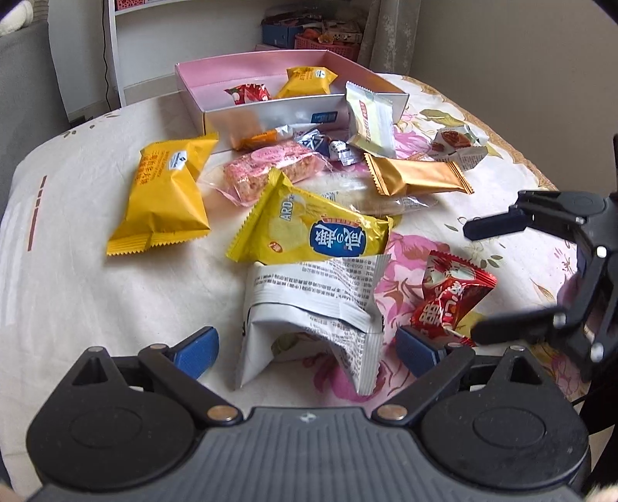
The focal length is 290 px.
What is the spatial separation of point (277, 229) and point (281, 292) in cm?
5.4

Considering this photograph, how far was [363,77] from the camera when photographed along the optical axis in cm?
35.0

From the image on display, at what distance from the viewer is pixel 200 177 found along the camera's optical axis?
22.5 cm

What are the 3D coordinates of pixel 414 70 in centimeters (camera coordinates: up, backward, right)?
(77.4, -90.9, 43.3)

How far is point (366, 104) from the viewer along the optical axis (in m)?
0.27

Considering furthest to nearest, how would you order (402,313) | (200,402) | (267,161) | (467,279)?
(267,161)
(402,313)
(467,279)
(200,402)

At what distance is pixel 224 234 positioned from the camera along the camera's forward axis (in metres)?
0.19

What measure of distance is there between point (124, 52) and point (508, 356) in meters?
1.30

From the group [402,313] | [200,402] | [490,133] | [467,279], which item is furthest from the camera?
[490,133]

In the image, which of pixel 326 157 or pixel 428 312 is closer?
pixel 428 312

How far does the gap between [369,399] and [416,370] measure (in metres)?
0.04

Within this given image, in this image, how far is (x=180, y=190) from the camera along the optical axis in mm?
168

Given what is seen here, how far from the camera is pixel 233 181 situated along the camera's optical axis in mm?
205

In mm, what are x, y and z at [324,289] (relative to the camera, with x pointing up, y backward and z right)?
(-13, -135, 8)

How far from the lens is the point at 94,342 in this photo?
0.14 meters

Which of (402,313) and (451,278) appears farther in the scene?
(402,313)

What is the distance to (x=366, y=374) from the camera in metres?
0.13

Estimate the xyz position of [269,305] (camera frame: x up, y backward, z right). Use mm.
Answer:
(-19, -125, -17)

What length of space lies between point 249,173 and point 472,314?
194 mm

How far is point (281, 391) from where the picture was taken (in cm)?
13.9

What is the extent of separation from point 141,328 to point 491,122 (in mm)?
1154

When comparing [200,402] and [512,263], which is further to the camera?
[512,263]

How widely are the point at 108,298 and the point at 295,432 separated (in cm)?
16.3
